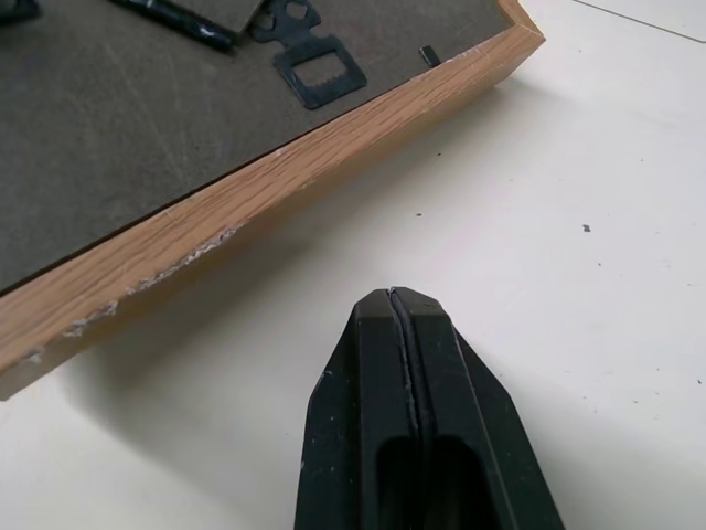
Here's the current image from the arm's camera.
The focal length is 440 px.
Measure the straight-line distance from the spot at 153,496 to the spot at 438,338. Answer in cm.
It's about 6.4 cm.

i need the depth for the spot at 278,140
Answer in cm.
It's roughly 9.7 cm from the lens.

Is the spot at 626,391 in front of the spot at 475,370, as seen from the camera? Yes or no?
no

